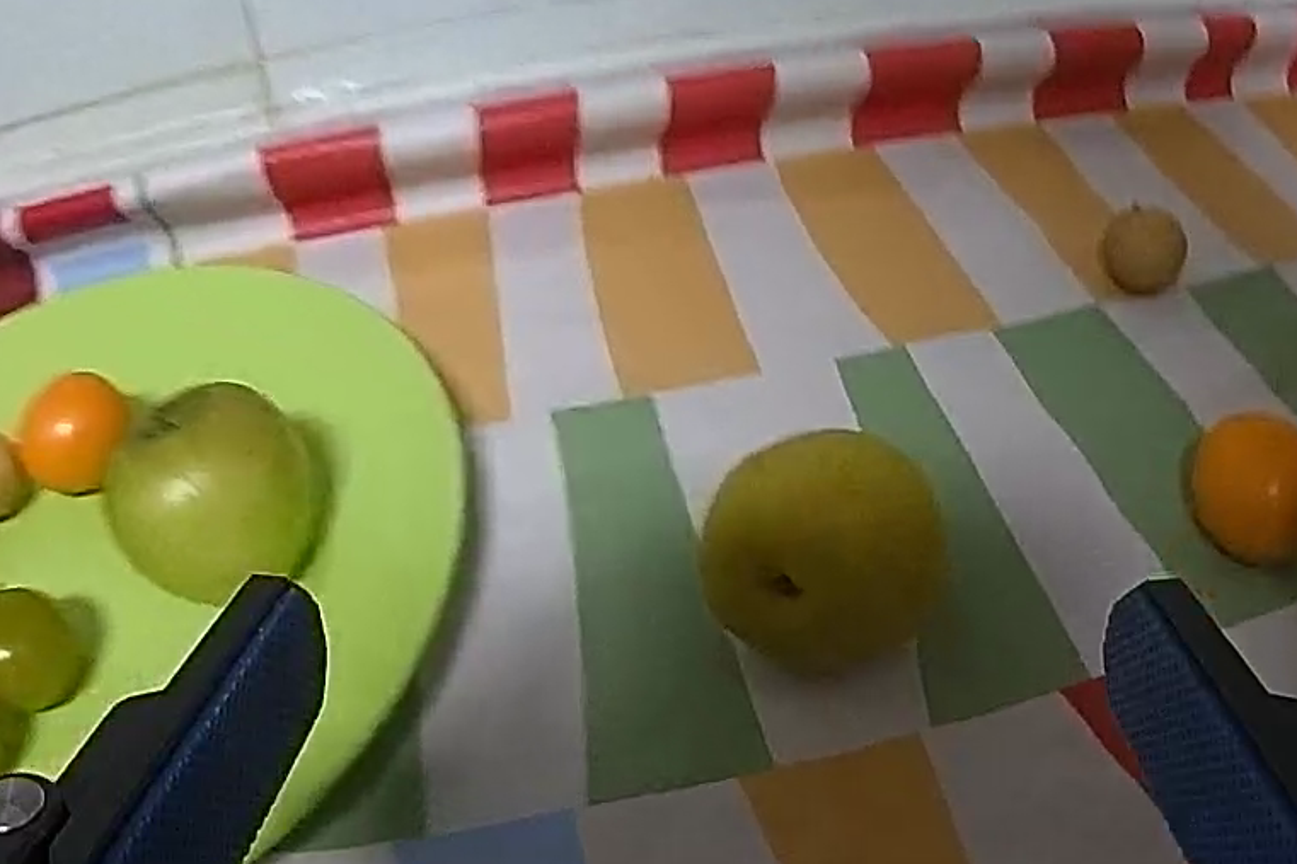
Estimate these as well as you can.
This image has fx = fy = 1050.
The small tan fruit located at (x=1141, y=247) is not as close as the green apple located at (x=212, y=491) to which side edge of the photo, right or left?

Left.

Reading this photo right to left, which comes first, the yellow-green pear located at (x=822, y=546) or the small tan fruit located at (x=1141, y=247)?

The small tan fruit.

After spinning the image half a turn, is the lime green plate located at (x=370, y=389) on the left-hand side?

No.

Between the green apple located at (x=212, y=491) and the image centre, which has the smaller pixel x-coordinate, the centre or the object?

The object.

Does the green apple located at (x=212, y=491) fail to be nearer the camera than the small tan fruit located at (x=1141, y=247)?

No.

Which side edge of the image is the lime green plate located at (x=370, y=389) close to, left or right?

Left.

